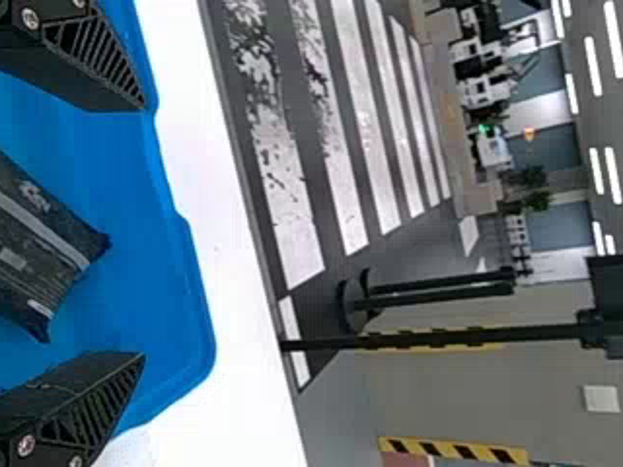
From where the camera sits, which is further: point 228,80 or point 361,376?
point 361,376

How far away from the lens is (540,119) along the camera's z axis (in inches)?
449.94

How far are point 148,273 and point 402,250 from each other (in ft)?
11.39

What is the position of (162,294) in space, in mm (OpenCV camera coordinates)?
(-111, 46, 309)

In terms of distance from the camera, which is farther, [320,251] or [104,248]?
[320,251]

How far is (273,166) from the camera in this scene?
203.9cm

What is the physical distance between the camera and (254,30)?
207.7 centimetres

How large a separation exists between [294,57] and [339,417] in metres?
2.01

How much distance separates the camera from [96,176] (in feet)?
1.00

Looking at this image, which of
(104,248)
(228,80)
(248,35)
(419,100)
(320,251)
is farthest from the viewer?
(419,100)

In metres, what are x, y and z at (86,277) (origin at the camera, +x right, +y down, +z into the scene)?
(-0.165, 0.032, 0.302)

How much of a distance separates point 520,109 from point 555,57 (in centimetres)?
148.0

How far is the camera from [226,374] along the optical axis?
43.1cm

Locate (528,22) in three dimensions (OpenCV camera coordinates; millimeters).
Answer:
(5380, -5256, 10495)

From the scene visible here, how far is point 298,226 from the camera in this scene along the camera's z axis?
215.9cm

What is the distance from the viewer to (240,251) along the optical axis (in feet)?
1.58

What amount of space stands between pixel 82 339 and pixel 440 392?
2.33m

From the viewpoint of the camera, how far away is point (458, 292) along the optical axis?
7.365 feet

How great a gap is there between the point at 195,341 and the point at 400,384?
231.4 cm

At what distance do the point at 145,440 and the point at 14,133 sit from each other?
0.25 m

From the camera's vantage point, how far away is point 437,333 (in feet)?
4.95

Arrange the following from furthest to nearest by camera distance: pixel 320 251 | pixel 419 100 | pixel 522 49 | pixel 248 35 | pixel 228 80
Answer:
pixel 522 49, pixel 419 100, pixel 320 251, pixel 248 35, pixel 228 80

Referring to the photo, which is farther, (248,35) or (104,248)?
(248,35)
